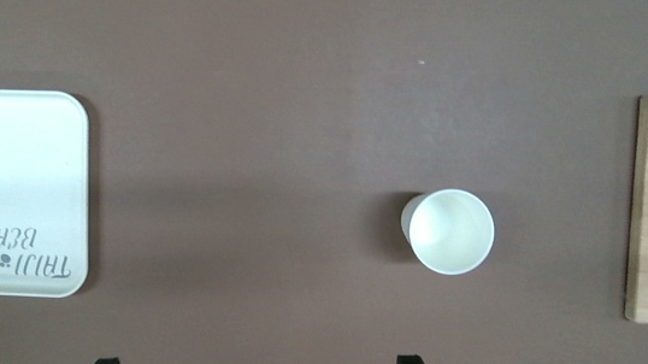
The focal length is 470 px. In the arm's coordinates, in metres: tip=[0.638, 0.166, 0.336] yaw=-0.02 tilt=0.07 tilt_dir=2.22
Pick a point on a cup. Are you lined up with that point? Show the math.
Cup: pixel (450, 233)
Going straight down, the gripper lands at: (291, 230)
Offset right in the picture: about 0.168 m
Offset up in the picture: about -0.003 m
Picture right, in the arm's axes = (cos(yaw), sin(yaw)) = (cos(-0.02), sin(-0.02)) = (1.000, -0.020)
Picture up, in the arm's axes = (-sin(yaw), cos(yaw)) = (0.020, 1.000)
Move = offset right * picture right + offset up * picture up = 0.168 * (1.000, -0.020) + (-0.003) * (0.020, 1.000) = (0.168, -0.006) m
Goal = tip + move = (0.638, 0.166) + (0.168, -0.006) = (0.806, 0.160) m
Distance to move = sqrt(0.168^2 + (-0.006)^2) = 0.168 m
Lined up (within 0.02 m)? 0.168 >= 0.02, so no
